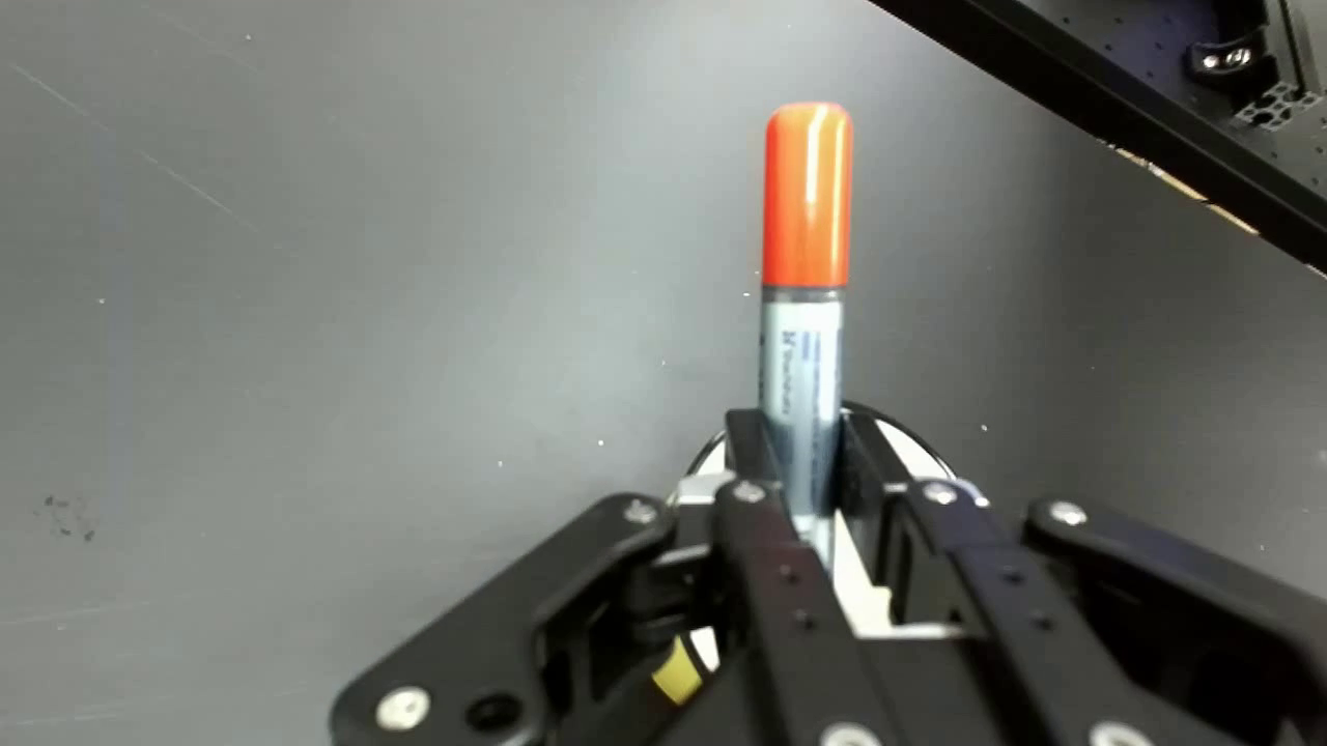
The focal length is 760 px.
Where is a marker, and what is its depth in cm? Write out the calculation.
Pixel: (809, 133)
Edge pixels: (761, 332), (841, 335)
Span in the image = sqrt((841 - 761)^2 + (335 - 332)^2) = 80 px
True span: about 1.7 cm
Distance = focal length * true span / span in the image = 760 * 1.7 / 80 = 16.1 cm
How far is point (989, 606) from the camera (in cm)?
9.2
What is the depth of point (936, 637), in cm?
9.6
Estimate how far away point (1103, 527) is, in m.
0.116
